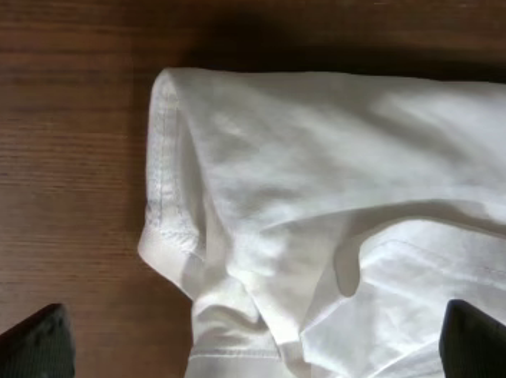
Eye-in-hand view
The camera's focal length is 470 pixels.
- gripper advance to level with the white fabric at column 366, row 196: 8.5 cm
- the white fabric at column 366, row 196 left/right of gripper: right
